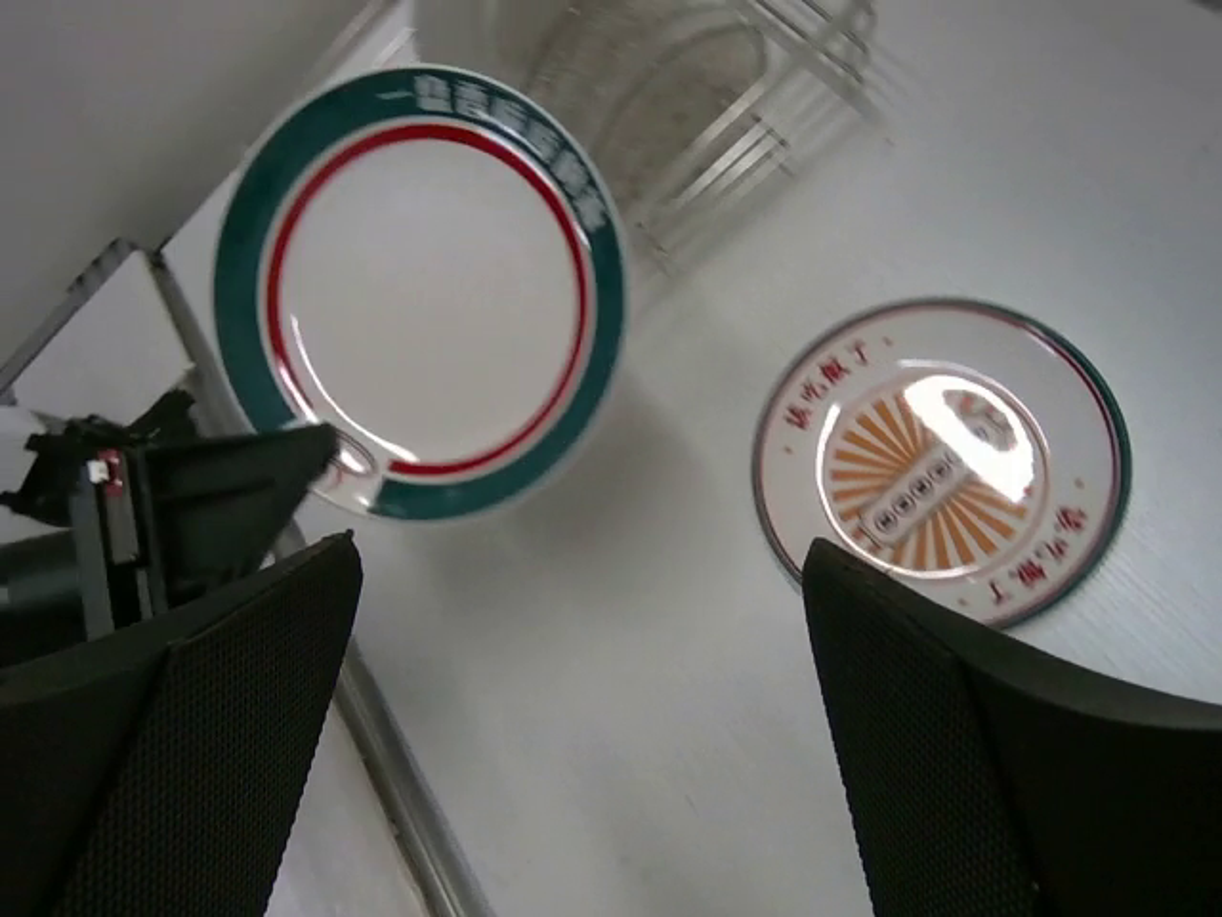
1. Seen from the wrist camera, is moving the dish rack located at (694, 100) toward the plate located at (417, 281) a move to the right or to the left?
left
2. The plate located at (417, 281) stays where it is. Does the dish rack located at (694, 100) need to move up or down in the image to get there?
down
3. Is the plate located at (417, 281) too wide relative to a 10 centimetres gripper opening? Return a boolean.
true
